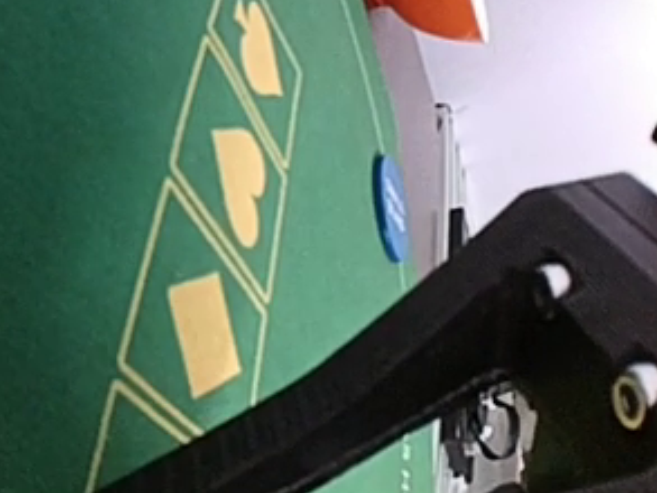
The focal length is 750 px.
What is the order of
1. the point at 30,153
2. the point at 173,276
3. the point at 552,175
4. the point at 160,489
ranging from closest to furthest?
the point at 160,489
the point at 30,153
the point at 173,276
the point at 552,175

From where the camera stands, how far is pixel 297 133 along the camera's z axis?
23.3 cm

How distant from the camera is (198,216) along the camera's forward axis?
161mm

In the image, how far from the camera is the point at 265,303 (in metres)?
0.191

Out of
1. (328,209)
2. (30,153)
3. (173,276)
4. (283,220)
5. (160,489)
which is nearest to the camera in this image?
(160,489)

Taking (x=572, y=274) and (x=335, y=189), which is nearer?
(x=572, y=274)

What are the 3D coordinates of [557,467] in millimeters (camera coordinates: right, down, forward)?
(40, 38, 124)

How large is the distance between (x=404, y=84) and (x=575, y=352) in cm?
38.2

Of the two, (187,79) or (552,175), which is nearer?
(187,79)

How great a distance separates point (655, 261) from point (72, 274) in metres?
0.086

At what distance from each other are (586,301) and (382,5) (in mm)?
346

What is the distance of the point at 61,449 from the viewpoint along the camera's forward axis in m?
0.107

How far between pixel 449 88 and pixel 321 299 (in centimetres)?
44.0

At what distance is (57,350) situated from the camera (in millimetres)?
109

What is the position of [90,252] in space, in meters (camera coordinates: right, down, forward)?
(-0.039, 0.001, 0.120)

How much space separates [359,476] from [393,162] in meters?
0.171

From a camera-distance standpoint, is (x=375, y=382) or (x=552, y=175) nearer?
(x=375, y=382)

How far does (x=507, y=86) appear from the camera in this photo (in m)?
0.632

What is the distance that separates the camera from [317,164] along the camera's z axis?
248mm

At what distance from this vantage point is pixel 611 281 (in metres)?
0.088

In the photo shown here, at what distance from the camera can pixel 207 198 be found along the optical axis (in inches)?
6.53

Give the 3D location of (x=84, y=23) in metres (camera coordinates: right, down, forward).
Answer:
(-0.043, -0.040, 0.124)
